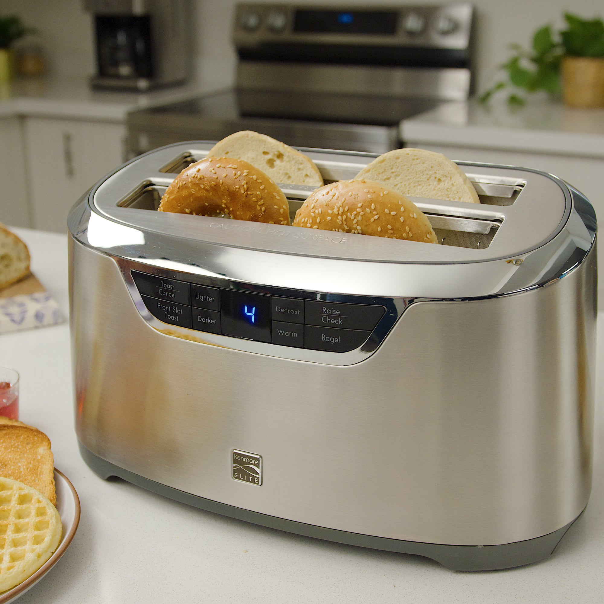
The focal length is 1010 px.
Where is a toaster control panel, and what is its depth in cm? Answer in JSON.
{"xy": [258, 314], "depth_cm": 71.1}
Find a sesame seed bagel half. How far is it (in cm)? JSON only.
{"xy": [364, 211], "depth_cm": 75.6}
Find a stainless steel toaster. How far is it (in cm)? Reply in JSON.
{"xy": [343, 363], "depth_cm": 69.8}
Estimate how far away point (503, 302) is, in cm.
66.9
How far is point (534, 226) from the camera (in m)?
0.737
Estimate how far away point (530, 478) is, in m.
0.715
